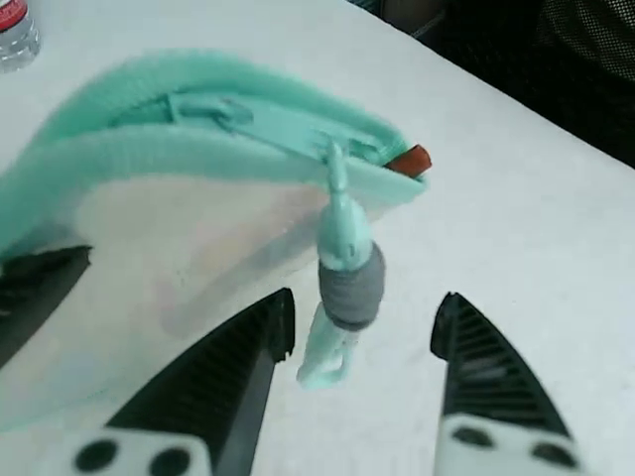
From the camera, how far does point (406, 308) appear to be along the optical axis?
291 millimetres

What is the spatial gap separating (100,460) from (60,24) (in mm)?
436

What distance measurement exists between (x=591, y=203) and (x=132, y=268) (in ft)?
1.132

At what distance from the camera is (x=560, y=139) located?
0.390 metres

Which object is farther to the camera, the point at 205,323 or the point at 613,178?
the point at 613,178

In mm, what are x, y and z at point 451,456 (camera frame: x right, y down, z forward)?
(20, 35, 72)

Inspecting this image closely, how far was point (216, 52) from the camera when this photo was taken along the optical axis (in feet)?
1.295

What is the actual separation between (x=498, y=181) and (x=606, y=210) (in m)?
0.088

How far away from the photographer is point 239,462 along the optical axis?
0.087 meters

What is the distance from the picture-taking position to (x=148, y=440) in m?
0.073

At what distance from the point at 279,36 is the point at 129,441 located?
16.10 inches

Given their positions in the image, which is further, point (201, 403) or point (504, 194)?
point (504, 194)

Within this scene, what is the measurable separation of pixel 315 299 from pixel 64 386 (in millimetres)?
147

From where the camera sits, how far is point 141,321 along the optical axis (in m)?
0.268

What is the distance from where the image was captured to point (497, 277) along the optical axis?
31.2cm

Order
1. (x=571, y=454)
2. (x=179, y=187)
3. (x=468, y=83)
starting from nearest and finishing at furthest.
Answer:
(x=571, y=454), (x=179, y=187), (x=468, y=83)

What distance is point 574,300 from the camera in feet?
1.016

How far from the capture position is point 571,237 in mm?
338

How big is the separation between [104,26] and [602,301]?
18.12 inches

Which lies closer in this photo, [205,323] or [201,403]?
[201,403]

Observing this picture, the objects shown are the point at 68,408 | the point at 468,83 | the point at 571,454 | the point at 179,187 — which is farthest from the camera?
the point at 468,83

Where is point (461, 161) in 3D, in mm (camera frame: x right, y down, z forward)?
(111, -63, 365)

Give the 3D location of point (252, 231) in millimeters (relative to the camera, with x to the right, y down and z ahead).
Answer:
(-51, -5, 308)
